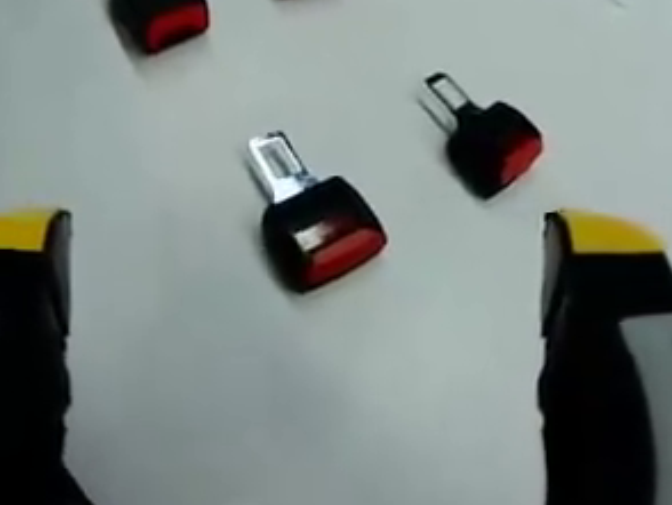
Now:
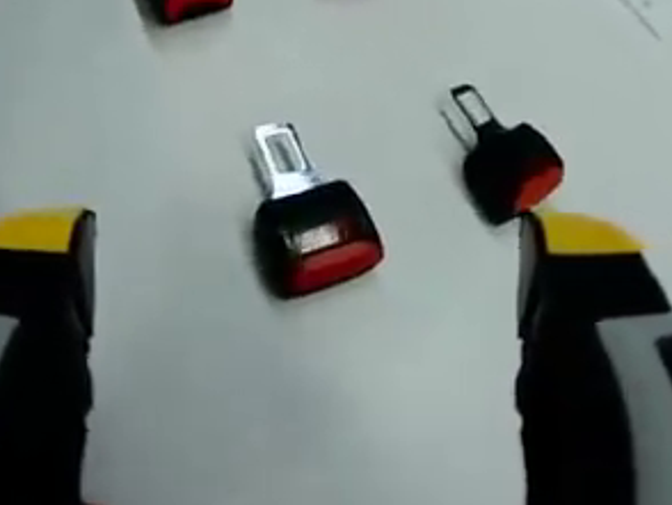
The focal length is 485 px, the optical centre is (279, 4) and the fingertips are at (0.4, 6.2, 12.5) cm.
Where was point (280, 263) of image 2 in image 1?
[291, 261]
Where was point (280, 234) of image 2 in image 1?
[288, 234]
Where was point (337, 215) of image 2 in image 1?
[334, 210]
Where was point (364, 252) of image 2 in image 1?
[368, 240]
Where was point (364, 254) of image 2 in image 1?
[368, 242]
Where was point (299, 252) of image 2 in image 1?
[306, 248]
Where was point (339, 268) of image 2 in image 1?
[347, 258]
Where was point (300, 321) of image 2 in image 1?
[316, 311]
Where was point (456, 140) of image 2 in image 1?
[436, 125]
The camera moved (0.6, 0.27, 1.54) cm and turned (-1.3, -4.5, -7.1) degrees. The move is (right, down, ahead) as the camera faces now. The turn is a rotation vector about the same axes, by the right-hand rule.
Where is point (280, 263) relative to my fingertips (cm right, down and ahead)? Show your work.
Match in image 1: (291, 261)
Lens distortion: too large to triangulate
Estimated depth ≈ 18.6 cm
Right of the camera ≈ 0.0 cm
Down from the camera ≈ 11.1 cm
From the fingertips = (right, down, depth) - fingertips = (0.0, 11.1, 18.6) - (0.4, 6.2, 12.5) = (-0.4, 4.9, 6.1) cm
Between the fingers? no
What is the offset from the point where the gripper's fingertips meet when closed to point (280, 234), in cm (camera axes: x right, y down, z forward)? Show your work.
Match in image 1: (288, 234)
Lens distortion: too large to triangulate
Estimated depth ≈ 19.1 cm
Right of the camera ≈ 0.0 cm
Down from the camera ≈ 9.9 cm
From the fingertips = (right, down, depth) - fingertips = (0.0, 9.9, 19.1) - (0.4, 6.2, 12.5) = (-0.4, 3.7, 6.6) cm
Between the fingers? no
